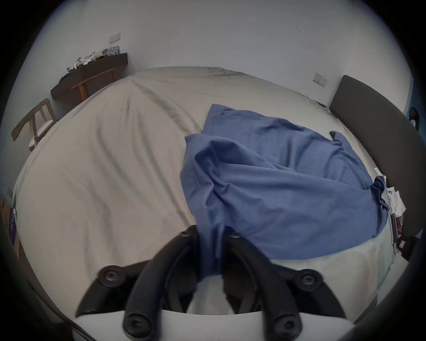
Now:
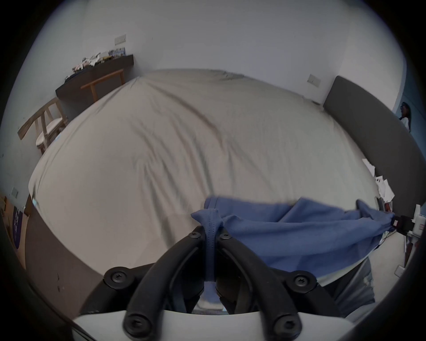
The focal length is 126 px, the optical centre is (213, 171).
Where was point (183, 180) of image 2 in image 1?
[119, 224]
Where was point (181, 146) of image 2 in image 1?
[131, 162]
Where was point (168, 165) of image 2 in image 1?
[107, 195]
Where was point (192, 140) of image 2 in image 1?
[149, 151]
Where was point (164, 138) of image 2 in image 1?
[115, 149]
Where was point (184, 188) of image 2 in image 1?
[118, 237]
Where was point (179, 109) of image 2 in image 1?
[150, 108]
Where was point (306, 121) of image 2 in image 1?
[316, 123]
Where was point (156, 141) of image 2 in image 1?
[105, 154]
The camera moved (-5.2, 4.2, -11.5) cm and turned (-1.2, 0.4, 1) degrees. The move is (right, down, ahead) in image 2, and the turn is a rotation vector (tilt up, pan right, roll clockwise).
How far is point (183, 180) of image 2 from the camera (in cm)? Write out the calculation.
Same point in image 1: (119, 224)
Lens distortion: too large to triangulate
Depth ≈ 22.4 cm
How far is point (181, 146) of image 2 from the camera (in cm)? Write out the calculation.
Same point in image 1: (131, 162)
Lens distortion: too large to triangulate
Depth ≈ 27.8 cm
